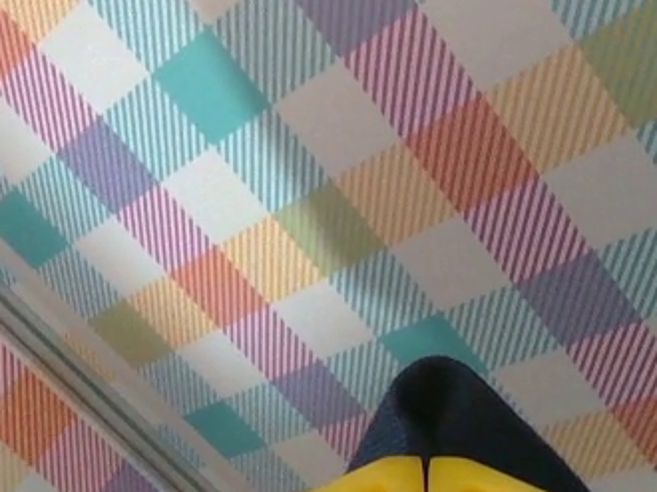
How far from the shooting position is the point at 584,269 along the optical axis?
0.69 meters

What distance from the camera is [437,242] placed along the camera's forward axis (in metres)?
0.73

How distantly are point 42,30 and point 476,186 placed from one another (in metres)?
0.43

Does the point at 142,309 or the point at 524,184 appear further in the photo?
the point at 142,309

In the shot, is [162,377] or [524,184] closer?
[524,184]

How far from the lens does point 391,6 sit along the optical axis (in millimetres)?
611

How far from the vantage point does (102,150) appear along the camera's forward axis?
2.707ft

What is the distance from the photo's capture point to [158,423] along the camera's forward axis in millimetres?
1086

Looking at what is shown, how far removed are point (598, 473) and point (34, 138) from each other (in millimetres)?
699

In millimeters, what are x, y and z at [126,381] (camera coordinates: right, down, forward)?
(-259, 174, 1056)

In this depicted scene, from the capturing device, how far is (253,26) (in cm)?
67.0

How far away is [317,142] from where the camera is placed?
2.349ft

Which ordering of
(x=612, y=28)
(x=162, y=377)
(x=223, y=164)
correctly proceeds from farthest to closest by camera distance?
(x=162, y=377) → (x=223, y=164) → (x=612, y=28)

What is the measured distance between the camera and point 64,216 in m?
0.91

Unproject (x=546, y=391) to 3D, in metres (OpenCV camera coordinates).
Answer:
(0.224, 0.149, 0.792)

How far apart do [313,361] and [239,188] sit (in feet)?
0.75

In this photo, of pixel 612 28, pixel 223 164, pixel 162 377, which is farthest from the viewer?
pixel 162 377

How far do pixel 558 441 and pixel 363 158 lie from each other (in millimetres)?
379

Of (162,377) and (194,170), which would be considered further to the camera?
(162,377)

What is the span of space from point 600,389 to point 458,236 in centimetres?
21.8

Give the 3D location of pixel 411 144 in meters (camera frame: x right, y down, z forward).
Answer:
(0.073, -0.089, 0.680)

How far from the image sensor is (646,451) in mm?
787

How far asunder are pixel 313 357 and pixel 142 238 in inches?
9.05
